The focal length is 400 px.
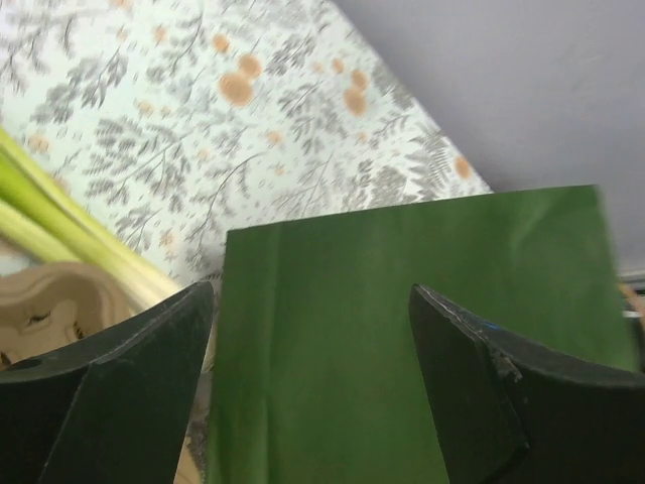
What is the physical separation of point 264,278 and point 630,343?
0.238m

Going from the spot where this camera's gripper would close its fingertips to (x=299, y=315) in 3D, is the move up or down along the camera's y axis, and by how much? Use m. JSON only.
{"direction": "down", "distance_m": 0.033}

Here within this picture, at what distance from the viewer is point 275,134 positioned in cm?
46.2

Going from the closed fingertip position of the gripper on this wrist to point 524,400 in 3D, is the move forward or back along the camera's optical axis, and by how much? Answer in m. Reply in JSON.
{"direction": "back", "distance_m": 0.081}

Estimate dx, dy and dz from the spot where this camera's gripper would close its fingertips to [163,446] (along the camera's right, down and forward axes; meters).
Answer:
(-0.038, 0.035, -0.047)

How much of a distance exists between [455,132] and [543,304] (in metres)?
0.507

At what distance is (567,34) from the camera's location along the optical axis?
20.64 inches

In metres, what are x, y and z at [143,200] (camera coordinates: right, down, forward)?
(-0.157, -0.042, 0.362)

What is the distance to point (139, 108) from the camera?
37.7cm

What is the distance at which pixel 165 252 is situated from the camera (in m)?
0.363

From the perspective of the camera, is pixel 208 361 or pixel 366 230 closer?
pixel 366 230

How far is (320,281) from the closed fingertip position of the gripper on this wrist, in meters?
0.145

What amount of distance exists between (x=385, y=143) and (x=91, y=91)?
0.374 metres

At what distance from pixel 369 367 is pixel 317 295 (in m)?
0.063

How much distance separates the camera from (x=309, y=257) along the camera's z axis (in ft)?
0.998

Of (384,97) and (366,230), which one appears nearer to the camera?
(366,230)

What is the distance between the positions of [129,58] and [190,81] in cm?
6.0

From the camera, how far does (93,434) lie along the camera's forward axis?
7.0cm

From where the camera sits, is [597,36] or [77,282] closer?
[77,282]

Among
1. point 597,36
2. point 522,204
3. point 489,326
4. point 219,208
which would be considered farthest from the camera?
point 597,36

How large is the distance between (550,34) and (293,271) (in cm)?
50.9

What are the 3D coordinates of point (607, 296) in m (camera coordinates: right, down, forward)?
(0.169, 0.030, 0.225)

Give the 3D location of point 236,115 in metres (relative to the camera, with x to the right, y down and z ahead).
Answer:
(-0.087, -0.144, 0.437)

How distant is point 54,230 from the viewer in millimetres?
293

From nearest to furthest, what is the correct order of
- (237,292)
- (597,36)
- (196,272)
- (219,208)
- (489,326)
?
(489,326)
(237,292)
(196,272)
(219,208)
(597,36)

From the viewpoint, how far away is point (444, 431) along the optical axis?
109 millimetres

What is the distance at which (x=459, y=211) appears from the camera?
271mm
